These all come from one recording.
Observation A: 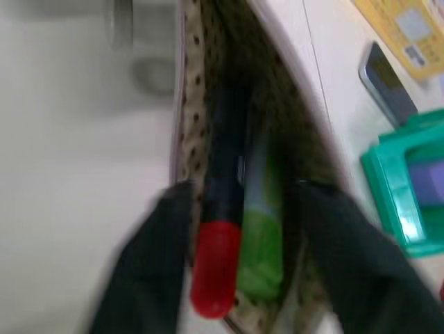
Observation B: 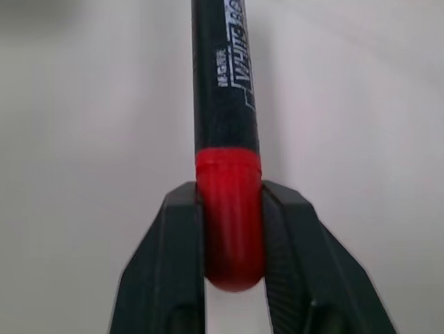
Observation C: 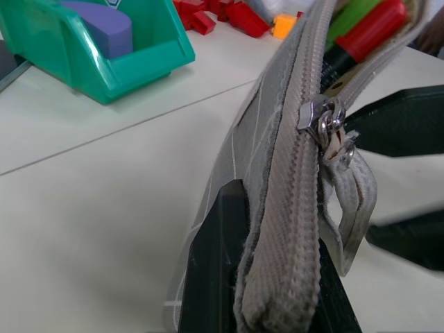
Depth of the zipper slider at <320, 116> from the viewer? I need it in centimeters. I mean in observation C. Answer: 6.6 cm.
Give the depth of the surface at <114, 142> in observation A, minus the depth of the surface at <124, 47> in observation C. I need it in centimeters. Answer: -13.3 cm.
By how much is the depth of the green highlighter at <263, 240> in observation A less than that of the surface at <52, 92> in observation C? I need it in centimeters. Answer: 16.1 cm.
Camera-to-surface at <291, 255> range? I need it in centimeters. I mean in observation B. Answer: 6.8 cm.
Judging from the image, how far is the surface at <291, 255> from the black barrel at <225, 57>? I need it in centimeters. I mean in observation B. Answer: 5.8 cm.
